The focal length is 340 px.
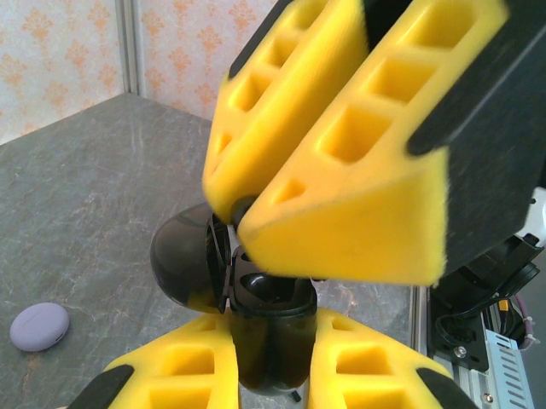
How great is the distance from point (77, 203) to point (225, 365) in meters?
0.512

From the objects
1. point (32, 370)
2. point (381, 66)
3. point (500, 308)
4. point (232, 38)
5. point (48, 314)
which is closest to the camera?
point (381, 66)

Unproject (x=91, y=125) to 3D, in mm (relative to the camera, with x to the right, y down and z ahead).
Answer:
(-353, -159, 663)

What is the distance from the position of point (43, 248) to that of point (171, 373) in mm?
445

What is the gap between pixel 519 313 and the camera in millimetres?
468

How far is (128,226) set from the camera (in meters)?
0.475

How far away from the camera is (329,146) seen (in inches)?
2.51

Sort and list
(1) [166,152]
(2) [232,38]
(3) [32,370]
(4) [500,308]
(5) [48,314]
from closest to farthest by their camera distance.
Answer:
(3) [32,370], (5) [48,314], (4) [500,308], (1) [166,152], (2) [232,38]

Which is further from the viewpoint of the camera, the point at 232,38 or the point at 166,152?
the point at 232,38

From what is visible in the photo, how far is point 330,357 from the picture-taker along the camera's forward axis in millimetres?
64

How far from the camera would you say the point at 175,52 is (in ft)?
2.501

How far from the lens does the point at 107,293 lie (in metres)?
0.389

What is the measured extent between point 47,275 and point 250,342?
417 millimetres

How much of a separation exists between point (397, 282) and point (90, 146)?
656 millimetres

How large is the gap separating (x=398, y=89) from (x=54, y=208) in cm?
53.1

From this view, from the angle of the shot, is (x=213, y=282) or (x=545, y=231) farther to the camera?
(x=545, y=231)

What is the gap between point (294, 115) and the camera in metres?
0.081

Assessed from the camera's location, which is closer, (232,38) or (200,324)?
(200,324)

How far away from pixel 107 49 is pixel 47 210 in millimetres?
449

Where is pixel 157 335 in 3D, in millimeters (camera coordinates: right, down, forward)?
(-121, 141, 362)

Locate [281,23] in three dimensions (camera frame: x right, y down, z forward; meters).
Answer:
(0.003, -0.047, 0.087)

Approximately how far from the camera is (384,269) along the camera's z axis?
0.065m

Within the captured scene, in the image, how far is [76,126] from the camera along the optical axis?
651mm
